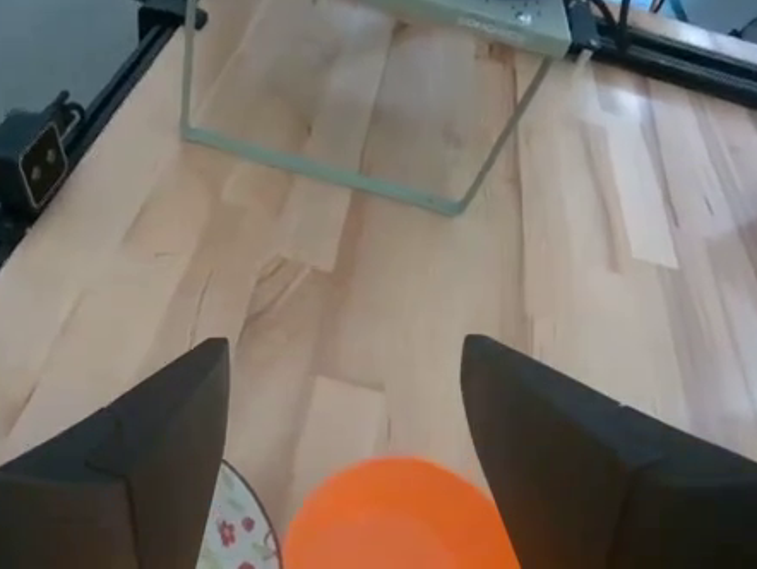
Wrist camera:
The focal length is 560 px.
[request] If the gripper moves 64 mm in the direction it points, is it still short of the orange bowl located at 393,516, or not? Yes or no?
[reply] Yes
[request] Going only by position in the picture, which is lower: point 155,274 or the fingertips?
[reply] The fingertips
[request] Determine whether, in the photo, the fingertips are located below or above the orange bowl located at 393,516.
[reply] Above
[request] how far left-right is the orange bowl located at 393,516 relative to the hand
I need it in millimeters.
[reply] Right by 37 mm
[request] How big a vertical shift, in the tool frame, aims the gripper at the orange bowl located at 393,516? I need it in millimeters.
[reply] Down by 162 mm
